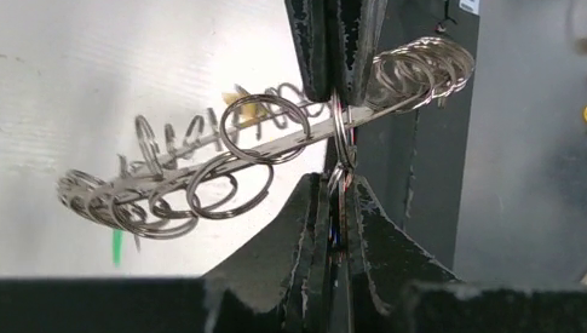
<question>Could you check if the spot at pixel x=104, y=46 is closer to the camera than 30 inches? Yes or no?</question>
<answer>yes</answer>
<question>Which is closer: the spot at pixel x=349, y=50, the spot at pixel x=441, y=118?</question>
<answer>spot at pixel x=349, y=50</answer>
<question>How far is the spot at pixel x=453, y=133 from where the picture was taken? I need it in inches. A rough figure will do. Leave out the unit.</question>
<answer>19</answer>
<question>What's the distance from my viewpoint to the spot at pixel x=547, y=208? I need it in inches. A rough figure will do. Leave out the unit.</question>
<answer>22</answer>
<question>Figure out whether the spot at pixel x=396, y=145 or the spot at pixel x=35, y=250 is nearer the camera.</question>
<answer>spot at pixel x=35, y=250</answer>
